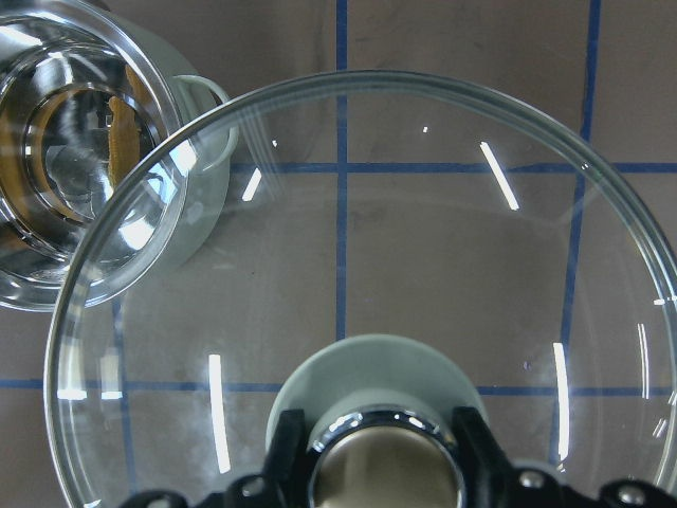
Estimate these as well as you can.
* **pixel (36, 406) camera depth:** 54.7 cm
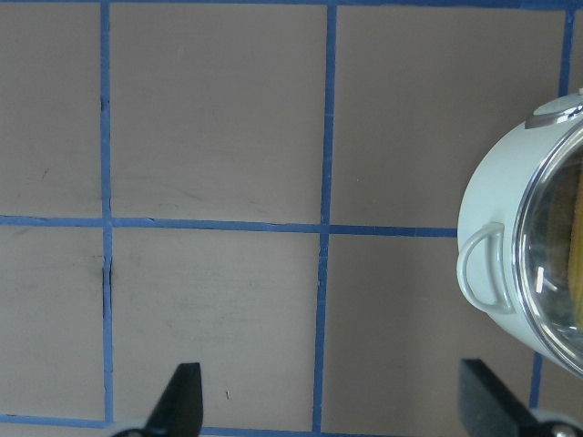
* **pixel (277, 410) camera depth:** 47.5 cm
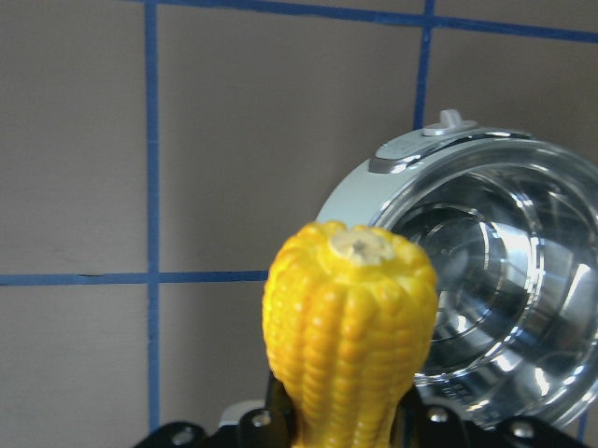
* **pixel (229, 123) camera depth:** 37.7 cm
